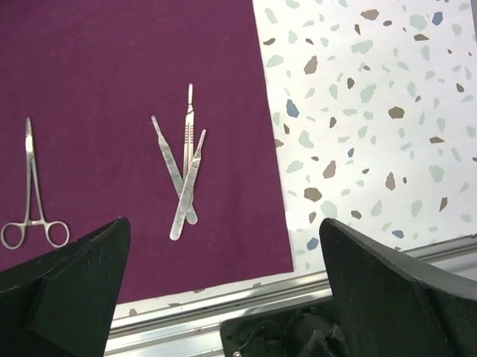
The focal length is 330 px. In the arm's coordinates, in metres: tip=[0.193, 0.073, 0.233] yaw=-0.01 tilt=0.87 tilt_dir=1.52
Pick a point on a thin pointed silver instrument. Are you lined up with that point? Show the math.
Thin pointed silver instrument: pixel (186, 197)
Spot straight below the gripper: (217, 201)
Error right in the picture: about -0.035 m
Error up in the picture: about 0.005 m
Picture right, in the arm's axes = (cos(yaw), sin(yaw)) = (cos(-0.01), sin(-0.01)) = (1.000, -0.010)
Picture up, in the arm's axes = (-sin(yaw), cos(yaw)) = (0.010, 1.000)
Move = error right * picture right + error up * picture up = -0.035 * (1.000, -0.010) + 0.005 * (0.010, 1.000) = (-0.035, 0.005) m
Target = tip + move = (0.193, 0.073) + (-0.035, 0.005) = (0.158, 0.078) m
Length of the move = sqrt((-0.035)^2 + 0.005^2) = 0.035 m
Lined up (within 0.02 m)? 0.035 >= 0.02, so no
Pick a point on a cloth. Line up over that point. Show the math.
Cloth: pixel (87, 57)
Spot straight below the gripper: (217, 201)
Error right in the picture: about -0.138 m
Error up in the picture: about 0.153 m
Picture right, in the arm's axes = (cos(yaw), sin(yaw)) = (cos(-0.01), sin(-0.01)) = (1.000, -0.010)
Picture up, in the arm's axes = (-sin(yaw), cos(yaw)) = (0.010, 1.000)
Move = error right * picture right + error up * picture up = -0.138 * (1.000, -0.010) + 0.153 * (0.010, 1.000) = (-0.136, 0.154) m
Target = tip + move = (0.193, 0.073) + (-0.136, 0.154) = (0.057, 0.227) m
Length of the move = sqrt((-0.136)^2 + 0.154^2) = 0.205 m
Lined up to begin with (within 0.02 m)? 0.205 >= 0.02, so no
